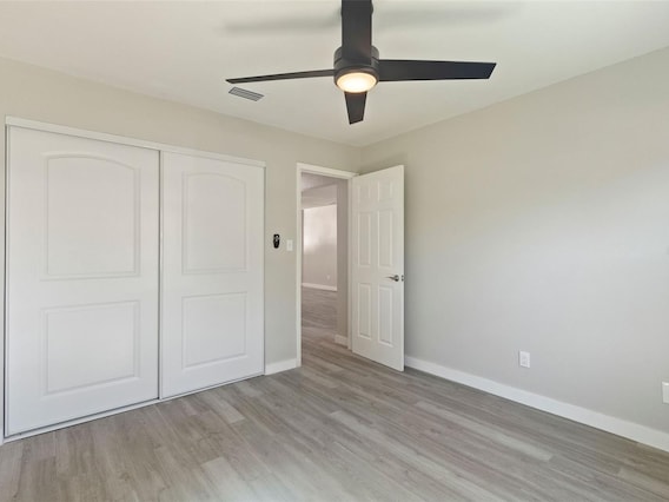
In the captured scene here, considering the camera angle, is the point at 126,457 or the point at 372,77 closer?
the point at 372,77

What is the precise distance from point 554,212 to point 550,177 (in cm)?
28

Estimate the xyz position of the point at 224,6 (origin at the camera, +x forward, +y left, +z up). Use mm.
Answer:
(1827, 581, 1289)

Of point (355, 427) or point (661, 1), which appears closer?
point (661, 1)

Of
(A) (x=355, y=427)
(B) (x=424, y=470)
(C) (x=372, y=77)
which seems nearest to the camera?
(C) (x=372, y=77)

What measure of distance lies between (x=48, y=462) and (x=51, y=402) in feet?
1.63

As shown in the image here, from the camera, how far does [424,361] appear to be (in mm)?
3628

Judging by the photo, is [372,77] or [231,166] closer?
[372,77]

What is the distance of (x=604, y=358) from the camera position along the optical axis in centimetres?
246

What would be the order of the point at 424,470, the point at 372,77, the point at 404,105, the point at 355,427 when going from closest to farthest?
the point at 372,77 → the point at 424,470 → the point at 355,427 → the point at 404,105

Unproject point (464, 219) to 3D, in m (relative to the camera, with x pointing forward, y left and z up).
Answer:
(3.30, -1.23, 0.30)

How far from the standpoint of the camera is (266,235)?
351cm

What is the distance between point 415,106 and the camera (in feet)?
10.2

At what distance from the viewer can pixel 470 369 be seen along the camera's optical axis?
3.24 meters

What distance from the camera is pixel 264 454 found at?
7.11 feet

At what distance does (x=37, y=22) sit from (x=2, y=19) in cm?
17

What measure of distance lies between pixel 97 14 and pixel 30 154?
1107 mm

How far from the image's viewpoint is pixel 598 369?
2480 millimetres

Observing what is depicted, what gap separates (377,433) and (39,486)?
1967 millimetres

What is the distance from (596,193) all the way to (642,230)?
367 mm

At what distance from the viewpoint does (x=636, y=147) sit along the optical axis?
7.60 ft

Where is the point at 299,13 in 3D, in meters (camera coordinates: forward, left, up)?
(1.87, 0.19, 1.28)

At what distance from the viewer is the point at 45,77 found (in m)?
2.40
